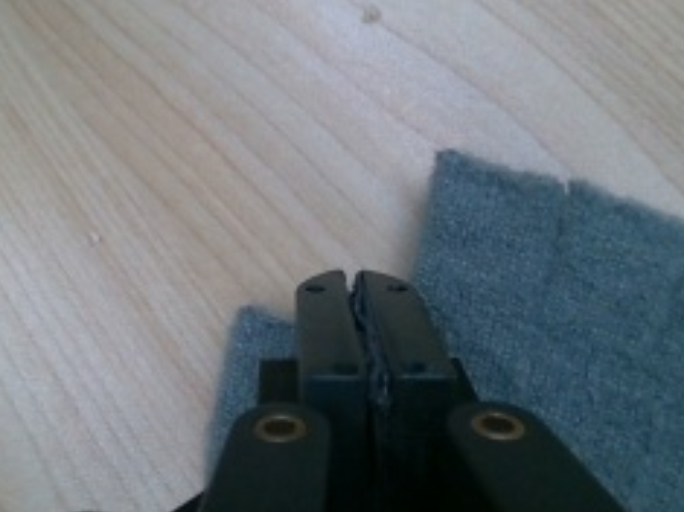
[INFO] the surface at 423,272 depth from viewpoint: 12.3cm
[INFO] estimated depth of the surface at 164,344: 12.0cm
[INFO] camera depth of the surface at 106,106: 13.2cm
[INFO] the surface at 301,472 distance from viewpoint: 6.1cm
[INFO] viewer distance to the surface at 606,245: 12.5cm
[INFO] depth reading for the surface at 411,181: 12.9cm
